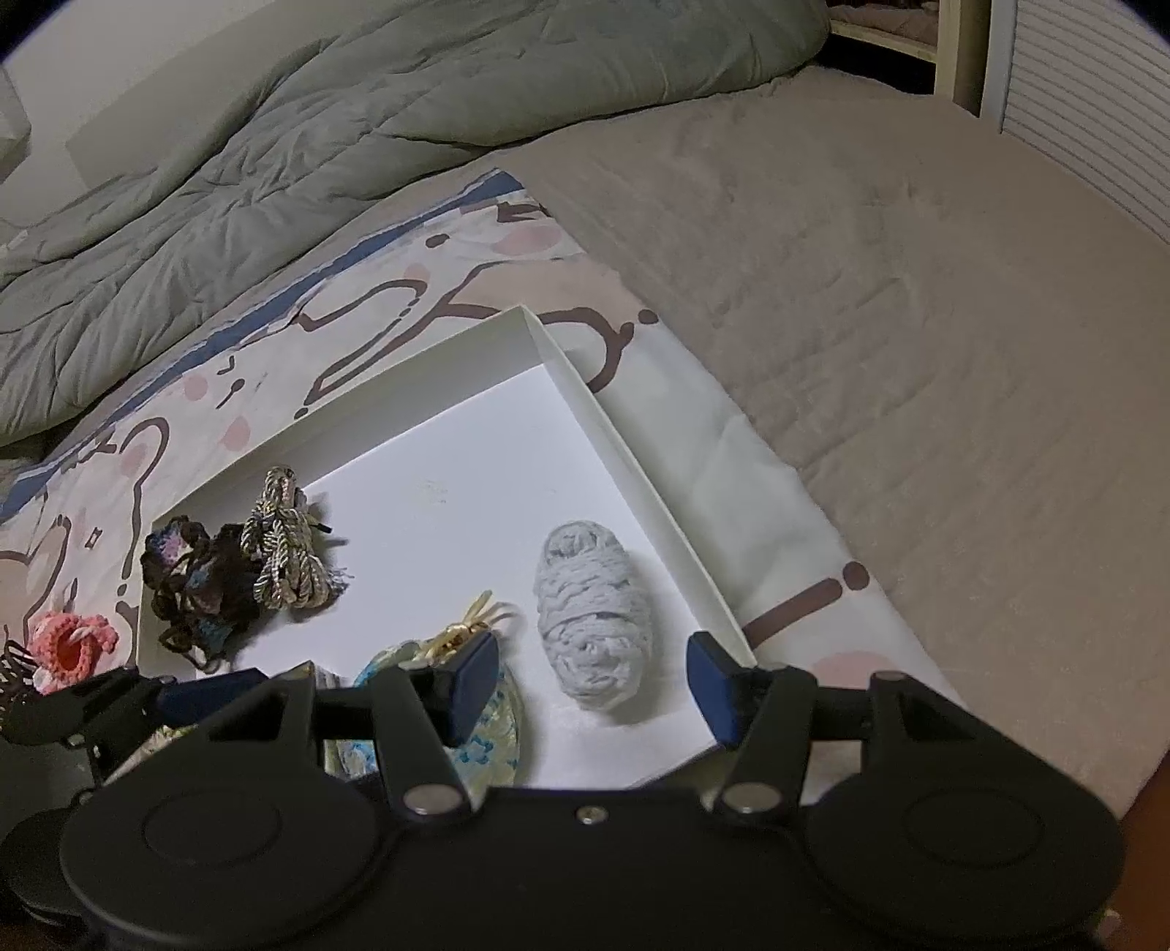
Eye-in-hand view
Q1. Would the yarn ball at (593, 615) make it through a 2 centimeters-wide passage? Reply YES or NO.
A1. NO

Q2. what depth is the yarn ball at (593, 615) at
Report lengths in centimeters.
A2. Close to 20.7 centimeters.

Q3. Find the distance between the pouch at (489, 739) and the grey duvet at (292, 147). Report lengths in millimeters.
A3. They're about 785 millimeters apart.

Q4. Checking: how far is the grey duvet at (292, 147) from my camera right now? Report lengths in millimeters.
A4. Its depth is about 544 millimeters.

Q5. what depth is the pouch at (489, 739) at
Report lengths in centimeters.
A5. Its depth is about 20.3 centimeters.

